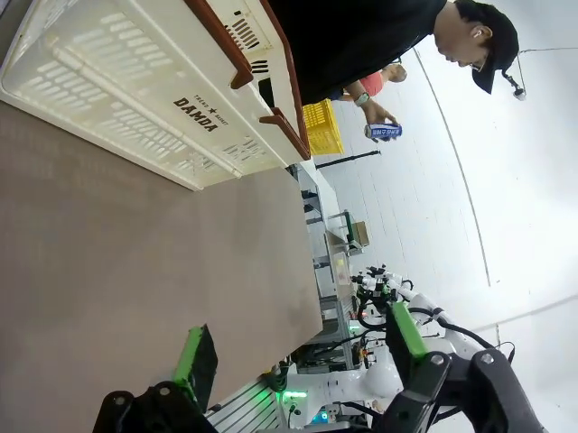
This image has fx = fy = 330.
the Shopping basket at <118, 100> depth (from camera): 0.9 feet
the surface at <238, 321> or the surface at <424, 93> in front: the surface at <238, 321>
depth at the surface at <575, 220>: 9.1 feet
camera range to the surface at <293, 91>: 1.7 feet
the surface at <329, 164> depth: 13.6 feet
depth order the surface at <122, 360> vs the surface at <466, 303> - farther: the surface at <466, 303>
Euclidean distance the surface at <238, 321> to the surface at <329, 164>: 12.2 feet
